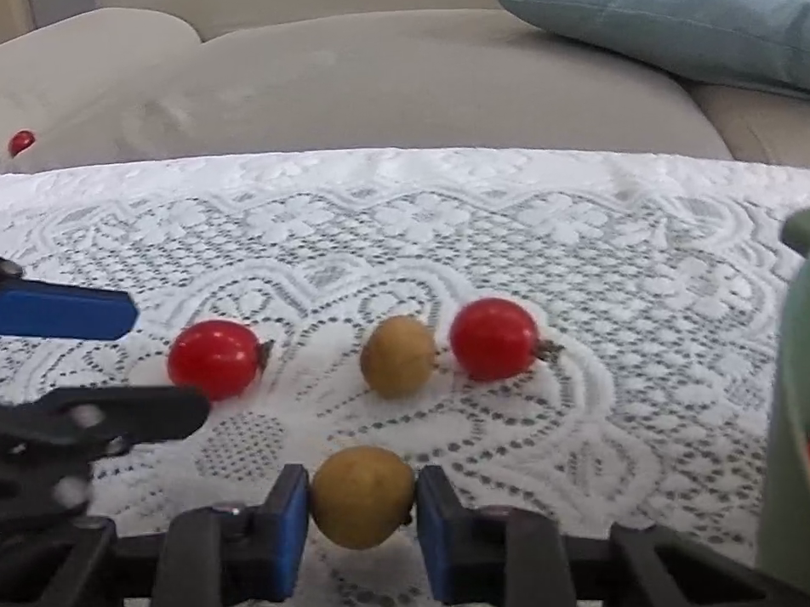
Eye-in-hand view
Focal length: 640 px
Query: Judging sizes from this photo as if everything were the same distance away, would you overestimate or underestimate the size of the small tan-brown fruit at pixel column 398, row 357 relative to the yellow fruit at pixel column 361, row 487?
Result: underestimate
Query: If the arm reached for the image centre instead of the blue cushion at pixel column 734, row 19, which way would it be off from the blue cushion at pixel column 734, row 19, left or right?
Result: left
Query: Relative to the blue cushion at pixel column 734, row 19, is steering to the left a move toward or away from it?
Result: away from
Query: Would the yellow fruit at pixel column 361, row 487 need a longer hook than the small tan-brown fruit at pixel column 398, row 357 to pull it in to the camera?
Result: no
